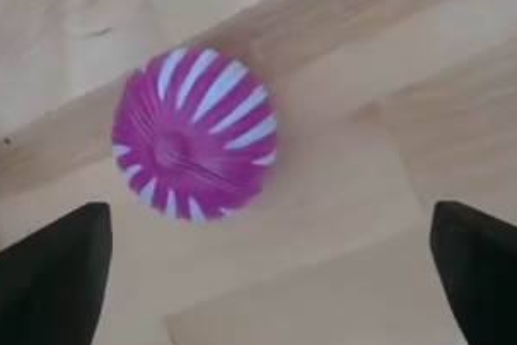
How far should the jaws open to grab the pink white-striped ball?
2.0 inches
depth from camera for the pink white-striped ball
6.3 inches
